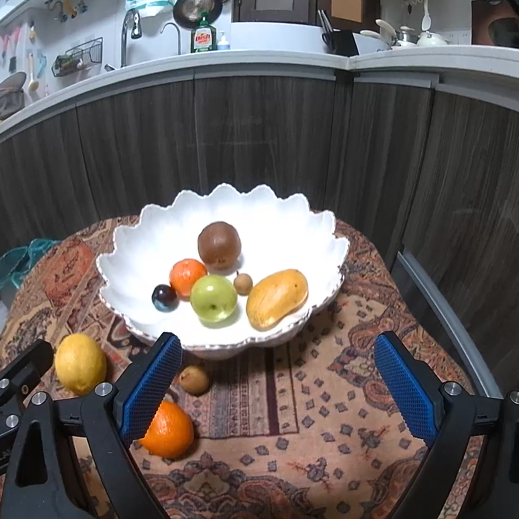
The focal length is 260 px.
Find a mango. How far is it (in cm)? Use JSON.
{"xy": [281, 293], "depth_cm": 25.1}
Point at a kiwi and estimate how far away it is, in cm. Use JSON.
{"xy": [218, 241], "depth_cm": 30.3}
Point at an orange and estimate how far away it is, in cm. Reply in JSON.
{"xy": [168, 438], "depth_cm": 14.0}
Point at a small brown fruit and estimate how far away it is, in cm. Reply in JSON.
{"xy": [194, 380], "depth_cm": 19.5}
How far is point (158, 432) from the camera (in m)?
0.14
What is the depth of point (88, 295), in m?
0.28
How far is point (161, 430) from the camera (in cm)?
14.1
